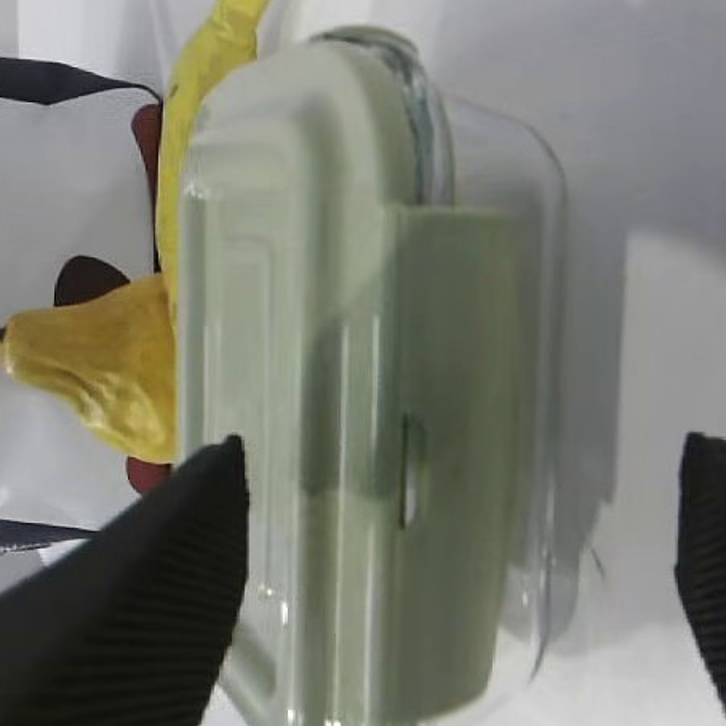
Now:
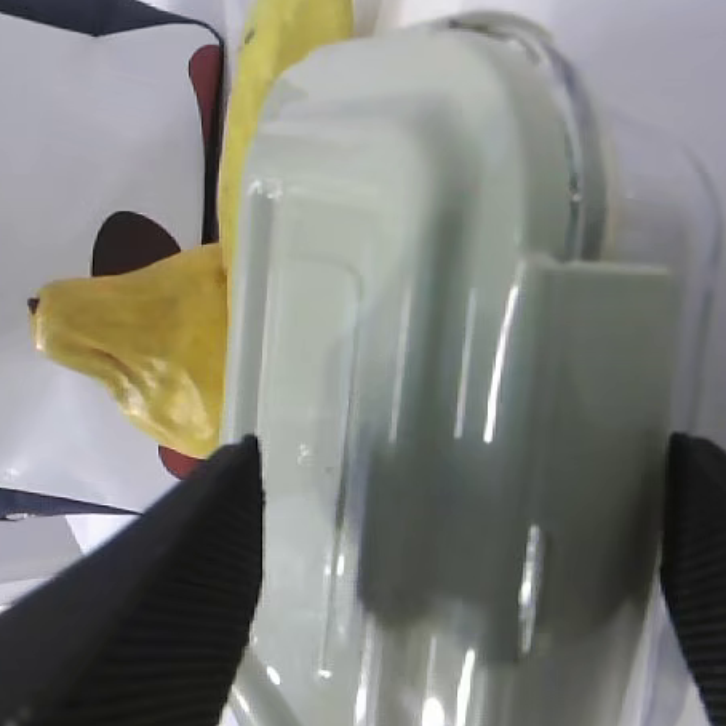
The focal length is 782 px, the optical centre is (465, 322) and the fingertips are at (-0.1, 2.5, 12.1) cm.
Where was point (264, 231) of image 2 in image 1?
[199, 226]
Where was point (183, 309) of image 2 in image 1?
[132, 329]
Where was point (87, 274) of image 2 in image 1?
[49, 306]
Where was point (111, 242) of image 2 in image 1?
[70, 283]
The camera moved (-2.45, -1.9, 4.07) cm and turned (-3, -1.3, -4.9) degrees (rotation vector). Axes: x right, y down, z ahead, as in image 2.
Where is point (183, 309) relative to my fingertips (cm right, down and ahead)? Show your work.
In image 1: (132, 329)
Lens distortion: small
Without the rotation = (132, 329) rotated by (3, 1.3, 4.9) degrees = (155, 261)
Shift in y = 261 - 309 = -48 px
Pixels from centre = 261 - 322 = -61 px
Depth = (focal length * move down - pixels from centre * move ahead) / shift = (782 * (-1.9) - (-61) * 4.07) / (-48) = (-1485.8 - (-248.27)) / (-48) = -1237.53 / (-48) = 25.8 cm
Right of the camera = (x - centre x) * depth / focal length = (183 - 465) * 25.8 / 782 = -9.3 cm
Down from the camera = (y - centre y) * depth / focal length = (309 - 322) * 25.8 / 782 = -0.4 cm
Offset = (right, down, depth) - fingertips = (-9.3, -0.4, 25.8) - (-0.1, 2.5, 12.1) = (-9.2, -2.9, 13.7) cm
Would the fingertips close on that exact spot? no
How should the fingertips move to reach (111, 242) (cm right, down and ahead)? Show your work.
In image 1: (70, 283)
Lens distortion: small
Without the rotation = (70, 283) rotated by (3, 1.3, 4.9) degrees = (97, 210)
Shift in y = 210 - 242 = -32 px
Pixels from centre = 210 - 322 = -112 px
Depth = (focal length * move down - pixels from centre * move ahead) / shift = (782 * (-1.9) - (-112) * 4.07) / (-32) = (-1485.8 - (-455.84)) / (-32) = -1029.96 / (-32) = 32.2 cm
Right of the camera = (x - centre x) * depth / focal length = (111 - 465) * 32.2 / 782 = -14.6 cm
Down from the camera = (y - centre y) * depth / focal length = (242 - 322) * 32.2 / 782 = -3.3 cm
Offset = (right, down, depth) - fingertips = (-14.6, -3.3, 32.2) - (-0.1, 2.5, 12.1) = (-14.5, -5.8, 20.1) cm
Would the fingertips close on that exact spot? no
